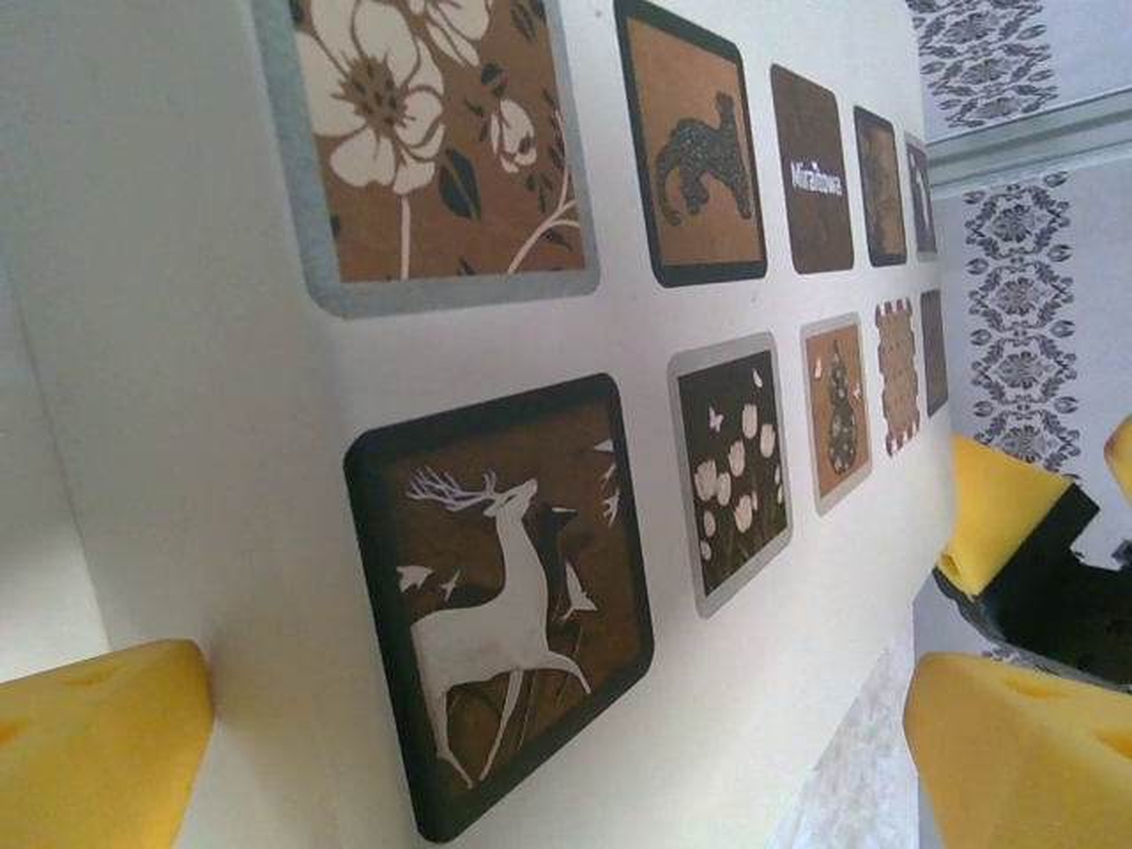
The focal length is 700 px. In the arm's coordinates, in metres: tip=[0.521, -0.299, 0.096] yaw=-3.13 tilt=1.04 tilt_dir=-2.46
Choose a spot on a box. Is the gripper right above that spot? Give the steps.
Box: at (779, 710)
Going straight down, the gripper lands at: (560, 684)
Gap right in the picture: about 0.056 m
Gap up in the picture: about -0.015 m
Picture right, in the arm's axes = (cos(yaw), sin(yaw)) = (cos(-3.13), sin(-3.13)) = (-1.000, -0.012)
Picture up, in the arm's axes = (-sin(yaw), cos(yaw)) = (0.012, -1.000)
Move = gap right * picture right + gap up * picture up = 0.056 * (-1.000, -0.012) + (-0.015) * (0.012, -1.000) = (-0.056, 0.014) m
Goal = tip + move = (0.521, -0.299) + (-0.056, 0.014) = (0.465, -0.285) m
Length of the move = sqrt((-0.056)^2 + 0.014^2) = 0.058 m
Lined up (within 0.02 m)? 0.058 >= 0.02, so no
